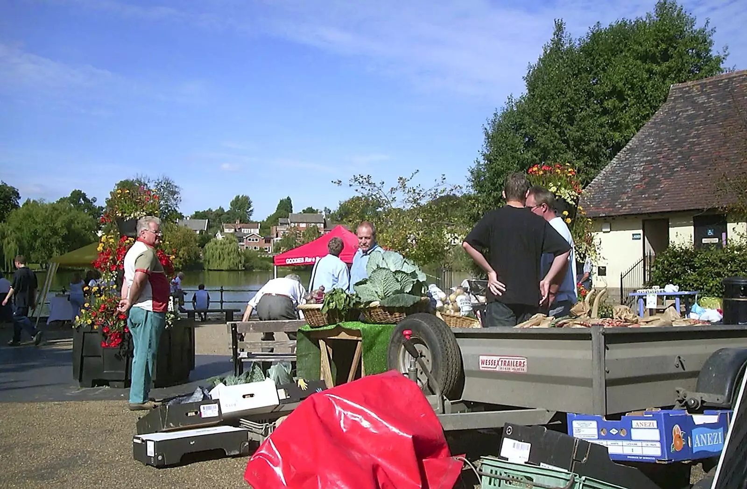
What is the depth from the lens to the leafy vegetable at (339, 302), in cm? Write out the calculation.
Opposite edges: (323, 300), (361, 302)
Real size parallel to the image plane ≈ 38.0 cm
Apparent size = √((361 − 323)² + (302 − 300)²) = 38 px
Focal length ≈ 700 px
Distance = focal length × real size ÷ apparent size = 700 × 38.0 ÷ 38 = 700.0 cm
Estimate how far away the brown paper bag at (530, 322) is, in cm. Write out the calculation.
Opposite edges: (514, 326), (548, 325)
Real size parallel to the image plane ≈ 23.7 cm
Apparent size = √((548 − 514)² + (326 − 325)²) = 34 px
Distance = focal length × real size ÷ apparent size = 700 × 23.7 ÷ 34 = 487.9 cm
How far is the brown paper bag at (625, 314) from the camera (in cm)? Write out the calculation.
Opposite edges: (612, 310), (639, 318)
Real size parallel to the image plane ≈ 19.9 cm
Apparent size = √((639 − 612)² + (318 − 310)²) = 28 px
Distance = focal length × real size ÷ apparent size = 700 × 19.9 ÷ 28 = 497.5 cm
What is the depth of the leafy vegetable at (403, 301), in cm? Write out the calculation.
Opposite edges: (380, 300), (420, 300)
Real size parallel to the image plane ≈ 37.0 cm
Apparent size = 420 − 380 = 40 px
Distance = focal length × real size ÷ apparent size = 700 × 37.0 ÷ 40 = 647.5 cm
